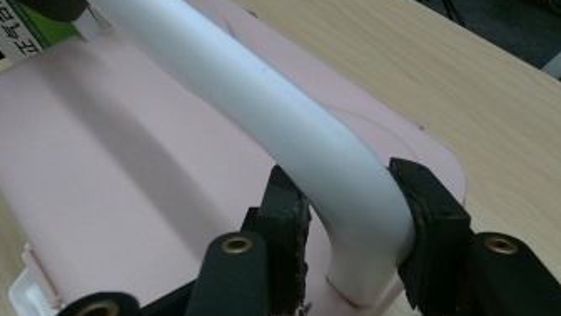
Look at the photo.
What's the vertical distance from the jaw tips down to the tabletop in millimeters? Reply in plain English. The drop is 180 mm.
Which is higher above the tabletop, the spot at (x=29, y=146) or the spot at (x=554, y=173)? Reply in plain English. The spot at (x=29, y=146) is higher.
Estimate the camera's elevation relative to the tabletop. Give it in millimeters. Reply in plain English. It's 278 mm up.
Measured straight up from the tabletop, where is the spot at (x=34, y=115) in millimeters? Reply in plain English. It's 142 mm up.
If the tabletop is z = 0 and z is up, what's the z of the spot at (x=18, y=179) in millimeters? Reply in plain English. It's 140 mm up.
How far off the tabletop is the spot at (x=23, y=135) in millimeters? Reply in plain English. Its height is 142 mm.
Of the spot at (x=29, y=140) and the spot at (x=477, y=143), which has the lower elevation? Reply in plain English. It's the spot at (x=477, y=143).
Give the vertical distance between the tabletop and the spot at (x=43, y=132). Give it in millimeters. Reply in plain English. Its height is 142 mm.
